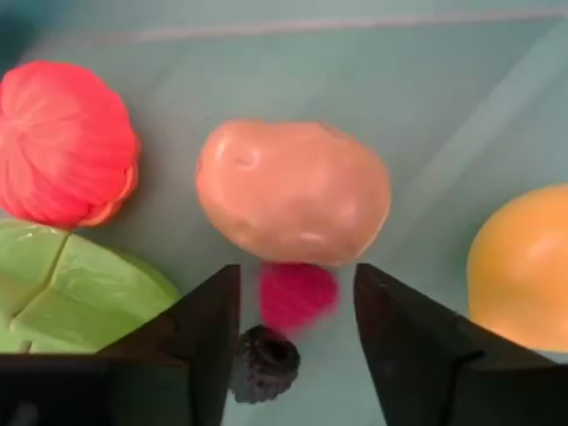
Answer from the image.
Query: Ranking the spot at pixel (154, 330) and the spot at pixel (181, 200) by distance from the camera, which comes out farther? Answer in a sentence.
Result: Of the pair the spot at pixel (154, 330) and the spot at pixel (181, 200), the one farther out is the spot at pixel (181, 200).
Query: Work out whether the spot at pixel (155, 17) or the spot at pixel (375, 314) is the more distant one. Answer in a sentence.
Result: Looking at the spot at pixel (155, 17) and the spot at pixel (375, 314), the one further back is the spot at pixel (155, 17).
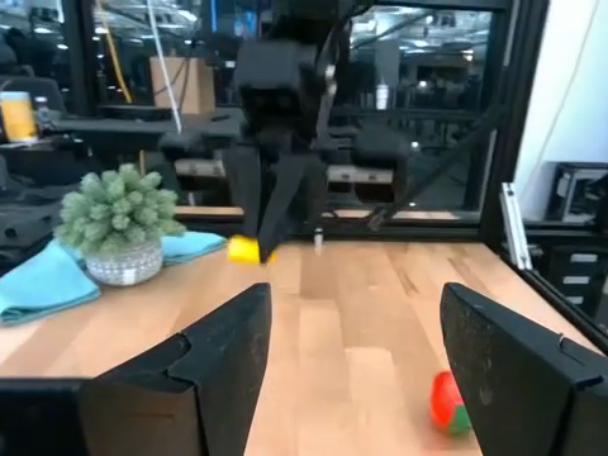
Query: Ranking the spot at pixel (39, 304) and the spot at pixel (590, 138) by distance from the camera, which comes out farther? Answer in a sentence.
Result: Of the pair the spot at pixel (39, 304) and the spot at pixel (590, 138), the one farther out is the spot at pixel (590, 138).
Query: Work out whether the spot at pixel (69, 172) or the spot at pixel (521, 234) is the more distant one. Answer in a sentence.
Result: Looking at the spot at pixel (69, 172) and the spot at pixel (521, 234), the one further back is the spot at pixel (69, 172).
